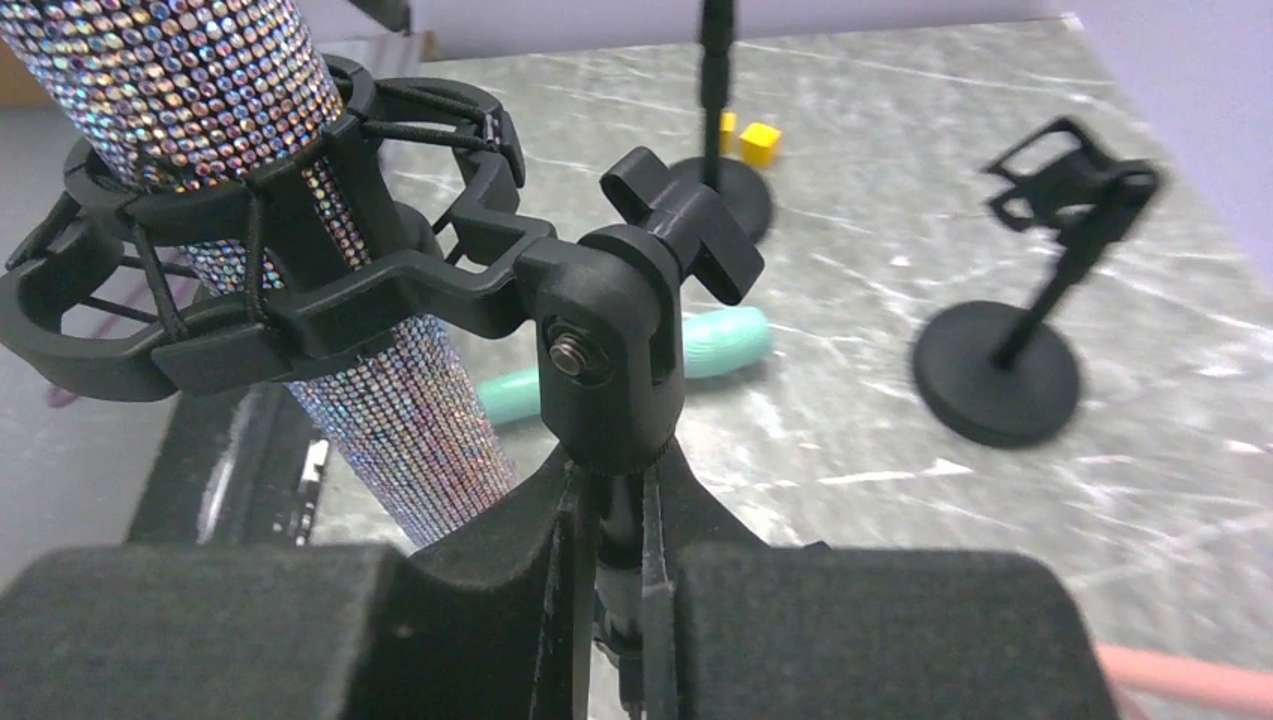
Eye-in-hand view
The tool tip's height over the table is 10.6 inches.
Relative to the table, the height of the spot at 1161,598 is 0.0 inches.
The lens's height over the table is 15.9 inches.
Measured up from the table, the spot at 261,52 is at 13.7 inches.
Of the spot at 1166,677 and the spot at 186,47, the spot at 186,47 is higher.
